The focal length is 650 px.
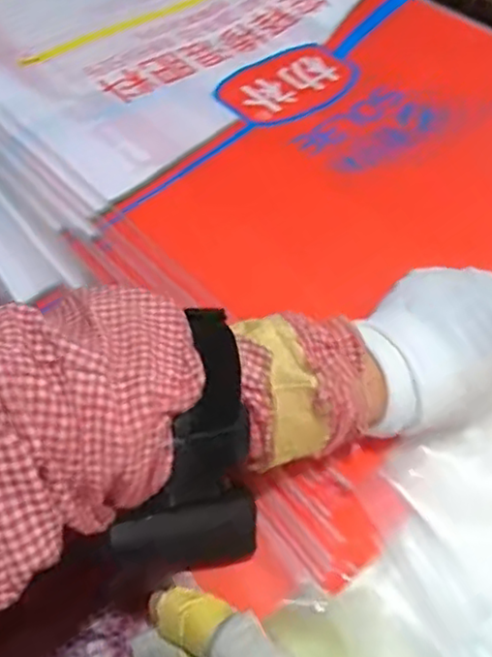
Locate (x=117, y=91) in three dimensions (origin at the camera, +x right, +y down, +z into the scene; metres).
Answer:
(-0.110, -0.203, 0.526)

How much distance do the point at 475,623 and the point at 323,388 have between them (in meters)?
0.138

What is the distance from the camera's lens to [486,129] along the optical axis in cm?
51.8

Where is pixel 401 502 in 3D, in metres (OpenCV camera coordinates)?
(0.077, 0.083, 0.346)

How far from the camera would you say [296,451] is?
0.303 metres

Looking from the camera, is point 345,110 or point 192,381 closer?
point 192,381

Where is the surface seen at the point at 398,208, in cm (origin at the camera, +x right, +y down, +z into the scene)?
(11.4, -9.1, 48.0)

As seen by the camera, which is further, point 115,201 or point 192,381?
point 115,201

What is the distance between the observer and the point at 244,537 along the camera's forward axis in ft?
1.063

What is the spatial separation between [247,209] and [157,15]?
292mm

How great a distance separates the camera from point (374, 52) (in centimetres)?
57.2

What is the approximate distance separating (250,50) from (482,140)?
9.01 inches

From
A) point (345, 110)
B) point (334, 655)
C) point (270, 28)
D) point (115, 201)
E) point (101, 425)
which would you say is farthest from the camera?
point (270, 28)

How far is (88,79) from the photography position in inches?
20.77

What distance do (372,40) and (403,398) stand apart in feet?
1.352

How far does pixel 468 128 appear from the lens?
51.8 centimetres

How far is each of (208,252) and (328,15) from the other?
326 mm

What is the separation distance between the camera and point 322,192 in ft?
1.558

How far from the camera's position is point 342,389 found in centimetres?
28.9

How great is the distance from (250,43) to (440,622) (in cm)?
49.0

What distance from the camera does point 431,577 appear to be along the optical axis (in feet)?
1.104

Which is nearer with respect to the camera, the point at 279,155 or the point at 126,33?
the point at 279,155

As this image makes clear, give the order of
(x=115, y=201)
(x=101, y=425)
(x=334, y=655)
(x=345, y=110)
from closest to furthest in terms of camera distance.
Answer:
(x=101, y=425), (x=334, y=655), (x=115, y=201), (x=345, y=110)
